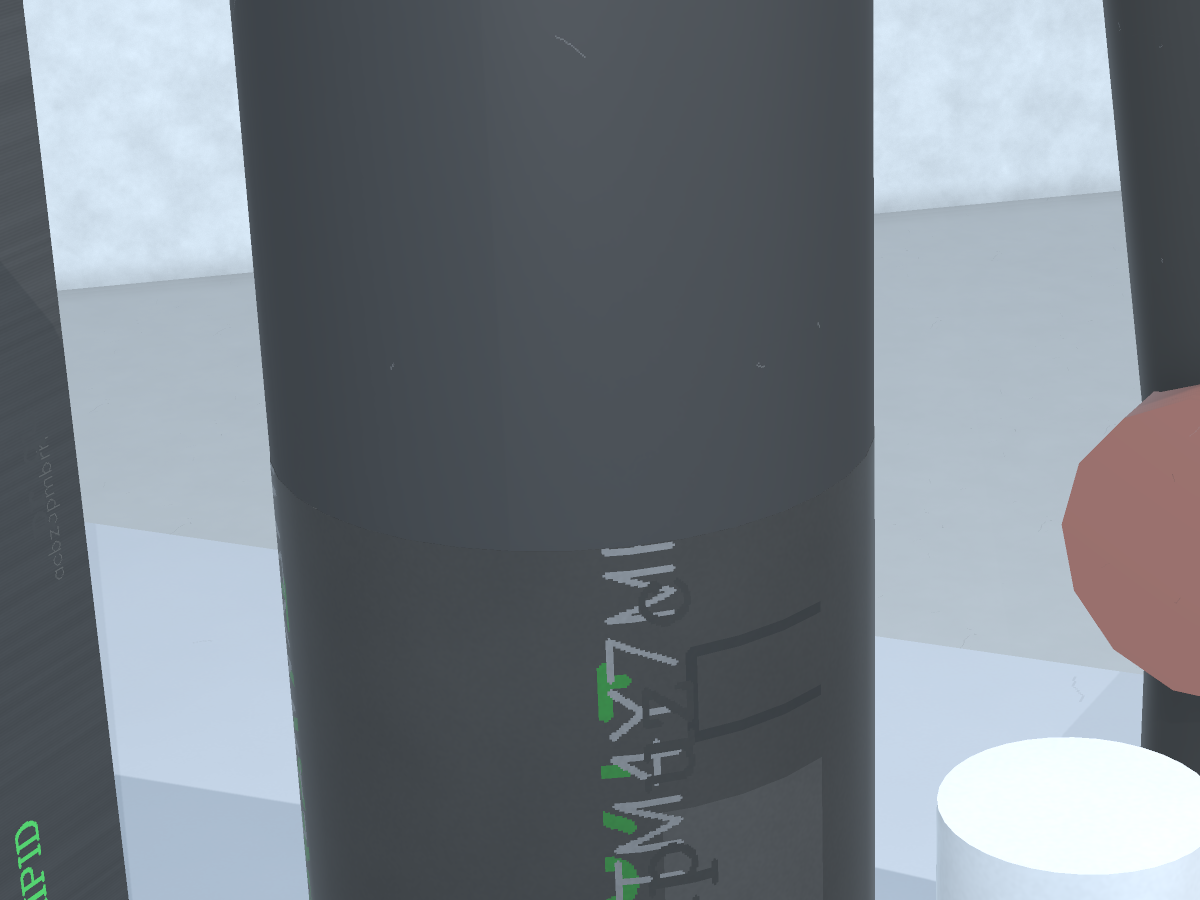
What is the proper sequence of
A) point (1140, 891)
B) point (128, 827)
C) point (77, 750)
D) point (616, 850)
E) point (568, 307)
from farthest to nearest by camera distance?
point (128, 827) → point (77, 750) → point (616, 850) → point (568, 307) → point (1140, 891)

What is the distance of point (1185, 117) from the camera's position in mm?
446

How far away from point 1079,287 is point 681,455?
3212 mm

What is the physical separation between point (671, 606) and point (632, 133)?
0.214ft

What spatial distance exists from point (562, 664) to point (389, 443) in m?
0.037

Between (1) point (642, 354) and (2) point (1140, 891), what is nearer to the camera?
(2) point (1140, 891)

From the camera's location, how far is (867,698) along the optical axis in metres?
0.397

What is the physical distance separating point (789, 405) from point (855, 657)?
47 mm

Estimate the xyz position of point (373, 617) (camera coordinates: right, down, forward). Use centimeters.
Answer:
(-3.1, 2.3, 37.0)

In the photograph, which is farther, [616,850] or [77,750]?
[77,750]

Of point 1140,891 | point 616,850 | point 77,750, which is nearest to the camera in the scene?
point 1140,891

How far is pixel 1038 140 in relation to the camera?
3845 millimetres

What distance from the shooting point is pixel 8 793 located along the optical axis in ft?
1.537

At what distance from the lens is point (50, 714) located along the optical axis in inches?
18.71

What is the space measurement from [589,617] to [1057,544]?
243.5cm

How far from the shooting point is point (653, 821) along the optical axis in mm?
372

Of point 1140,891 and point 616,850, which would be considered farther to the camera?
point 616,850

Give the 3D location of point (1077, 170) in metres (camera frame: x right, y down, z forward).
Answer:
(0.682, -0.399, 3.873)

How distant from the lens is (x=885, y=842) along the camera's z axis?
588mm

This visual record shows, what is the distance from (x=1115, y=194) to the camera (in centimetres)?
388.0

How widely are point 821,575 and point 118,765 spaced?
0.302m

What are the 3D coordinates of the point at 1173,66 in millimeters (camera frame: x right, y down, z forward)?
(94, -63, 444)

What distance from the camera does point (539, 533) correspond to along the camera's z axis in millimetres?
355
